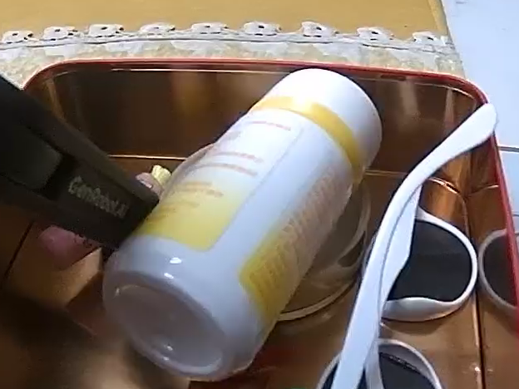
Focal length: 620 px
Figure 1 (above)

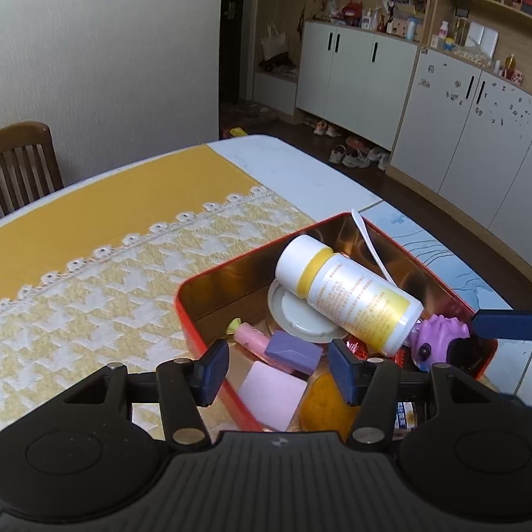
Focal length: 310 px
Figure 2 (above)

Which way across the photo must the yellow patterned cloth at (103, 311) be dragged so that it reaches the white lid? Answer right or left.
right
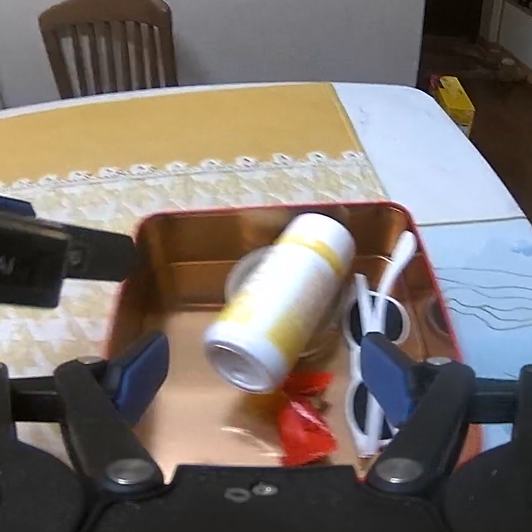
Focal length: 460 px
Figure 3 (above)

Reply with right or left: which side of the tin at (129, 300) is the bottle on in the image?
right
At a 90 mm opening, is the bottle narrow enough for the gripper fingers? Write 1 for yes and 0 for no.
1
